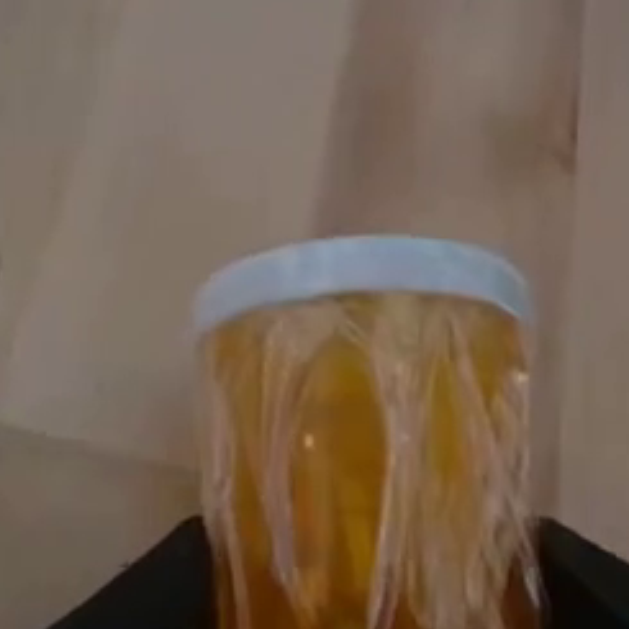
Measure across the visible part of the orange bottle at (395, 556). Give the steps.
Physical span: about 3.6 cm
Edge pixels: (218, 563), (533, 551)
Apparent span = sqrt((533 - 218)^2 + (563 - 551)^2) = 315 px
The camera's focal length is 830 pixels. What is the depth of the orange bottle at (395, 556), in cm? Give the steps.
Distance = focal length * physical span / apparent span = 830 * 3.6 / 315 = 9.5 cm
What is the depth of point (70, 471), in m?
0.12
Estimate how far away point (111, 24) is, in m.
0.15
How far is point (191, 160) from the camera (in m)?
0.15
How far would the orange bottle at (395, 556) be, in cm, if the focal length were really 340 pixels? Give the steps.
Distance = focal length * physical span / apparent span = 340 * 3.6 / 315 = 3.9 cm
